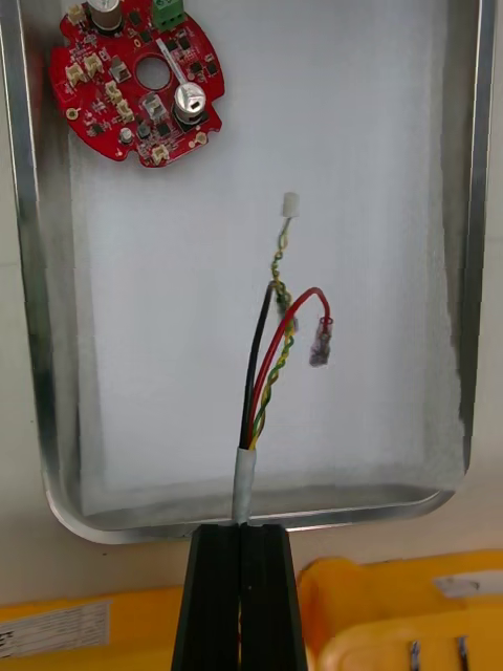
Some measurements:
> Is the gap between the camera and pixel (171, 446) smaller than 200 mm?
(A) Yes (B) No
(B) No
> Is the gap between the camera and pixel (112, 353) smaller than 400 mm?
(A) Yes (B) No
(A) Yes
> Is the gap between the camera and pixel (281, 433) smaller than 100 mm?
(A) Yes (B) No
(B) No
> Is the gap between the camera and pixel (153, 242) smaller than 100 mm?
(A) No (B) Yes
(A) No
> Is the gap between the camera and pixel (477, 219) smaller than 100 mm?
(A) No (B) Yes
(A) No
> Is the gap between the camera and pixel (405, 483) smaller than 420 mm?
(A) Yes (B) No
(A) Yes
